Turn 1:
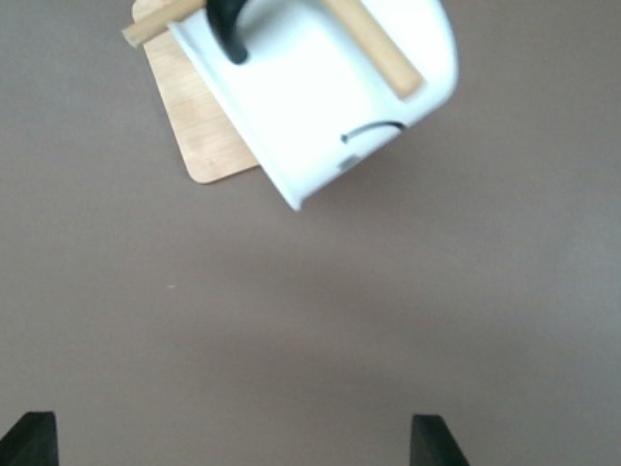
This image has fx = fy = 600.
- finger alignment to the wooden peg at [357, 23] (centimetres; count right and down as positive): [3.7, -12.1]
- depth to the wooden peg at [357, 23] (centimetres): 18.6
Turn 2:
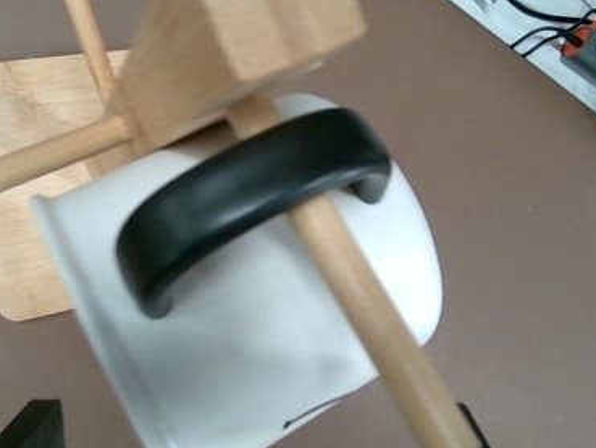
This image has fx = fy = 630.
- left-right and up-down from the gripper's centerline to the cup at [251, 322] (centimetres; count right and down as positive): [0.2, -3.5]
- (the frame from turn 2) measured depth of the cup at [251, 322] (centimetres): 14.5
